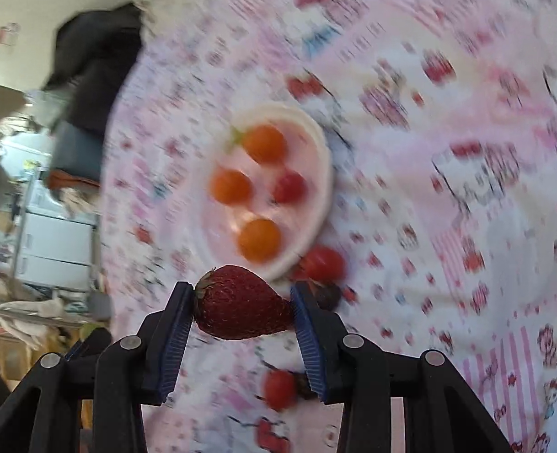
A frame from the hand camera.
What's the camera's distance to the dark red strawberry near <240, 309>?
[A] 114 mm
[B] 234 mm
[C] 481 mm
A

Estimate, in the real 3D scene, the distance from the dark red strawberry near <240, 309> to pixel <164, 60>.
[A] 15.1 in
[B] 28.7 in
B

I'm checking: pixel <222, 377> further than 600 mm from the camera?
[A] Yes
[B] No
B

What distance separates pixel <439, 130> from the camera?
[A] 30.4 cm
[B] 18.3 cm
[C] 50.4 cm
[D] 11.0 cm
B

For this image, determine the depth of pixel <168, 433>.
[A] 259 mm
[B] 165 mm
A

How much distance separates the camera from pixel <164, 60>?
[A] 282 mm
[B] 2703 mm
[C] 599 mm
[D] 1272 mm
C

